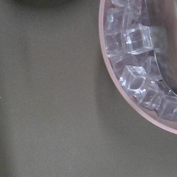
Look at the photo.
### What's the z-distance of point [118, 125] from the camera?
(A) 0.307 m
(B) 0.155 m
A

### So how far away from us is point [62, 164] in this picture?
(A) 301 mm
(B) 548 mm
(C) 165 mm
A

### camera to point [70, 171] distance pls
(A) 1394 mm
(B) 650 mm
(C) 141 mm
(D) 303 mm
D

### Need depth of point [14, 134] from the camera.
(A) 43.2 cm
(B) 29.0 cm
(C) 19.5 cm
B

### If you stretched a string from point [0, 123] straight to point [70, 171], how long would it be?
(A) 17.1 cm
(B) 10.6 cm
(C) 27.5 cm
B

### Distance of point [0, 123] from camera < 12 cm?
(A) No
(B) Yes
A

